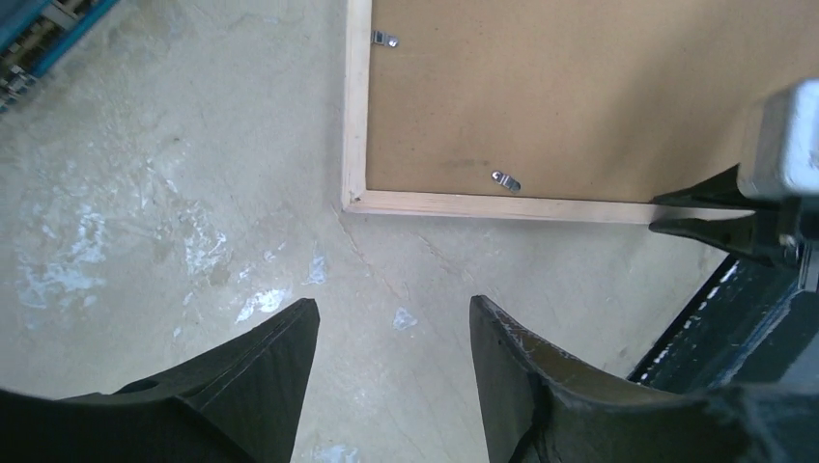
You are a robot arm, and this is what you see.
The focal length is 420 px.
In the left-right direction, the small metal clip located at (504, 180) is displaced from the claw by 7.0cm to the right.
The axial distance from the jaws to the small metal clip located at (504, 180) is 14.1cm.
